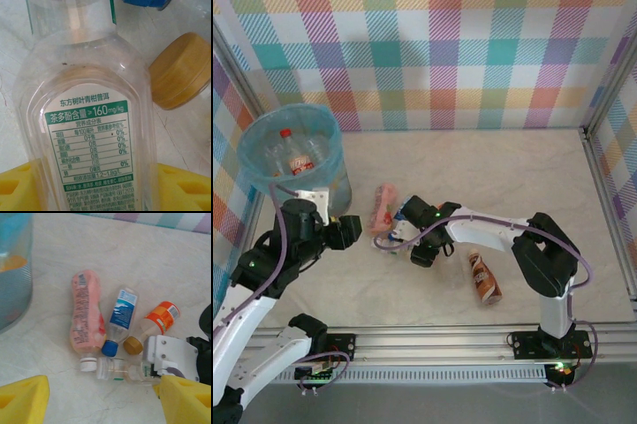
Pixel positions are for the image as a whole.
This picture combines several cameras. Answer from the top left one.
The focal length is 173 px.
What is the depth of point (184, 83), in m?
0.078
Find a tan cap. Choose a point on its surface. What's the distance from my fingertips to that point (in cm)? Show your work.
Where the fingertips would meet: pixel (99, 171), depth ≈ 9.3 cm
Tan cap: pixel (184, 70), depth ≈ 7.8 cm
Ahead = object depth - fingertip depth = 7.8 - 9.3 = -1.5 cm
Right of the fingertips ≈ 3.8 cm
Down from the fingertips ≈ -5.1 cm
Straight-line distance = √(ahead² + right² + down²) = √((-1.5)² + 3.8² + (-5.1)²) = 6.5 cm
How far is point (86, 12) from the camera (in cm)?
10.6
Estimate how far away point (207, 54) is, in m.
0.078
